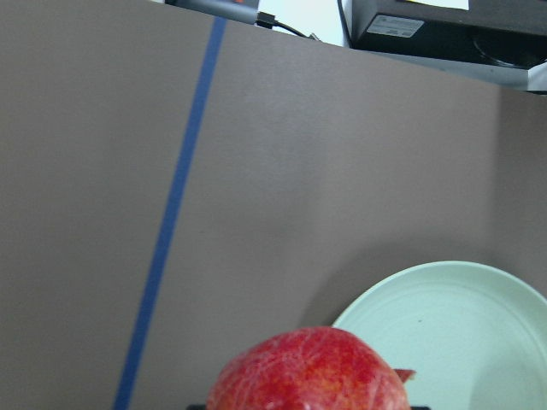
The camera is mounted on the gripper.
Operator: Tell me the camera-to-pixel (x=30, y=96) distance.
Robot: That's 0.286 m.
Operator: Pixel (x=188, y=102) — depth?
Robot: 0.304 m.
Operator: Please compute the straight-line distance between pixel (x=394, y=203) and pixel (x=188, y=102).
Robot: Roughly 0.182 m.
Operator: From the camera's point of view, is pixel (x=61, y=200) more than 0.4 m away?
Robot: Nope.
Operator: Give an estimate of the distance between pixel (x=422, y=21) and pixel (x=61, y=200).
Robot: About 0.322 m, straight-line.
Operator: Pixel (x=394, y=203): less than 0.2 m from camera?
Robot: Nope.
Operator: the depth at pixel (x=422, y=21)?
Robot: Estimated at 0.335 m.
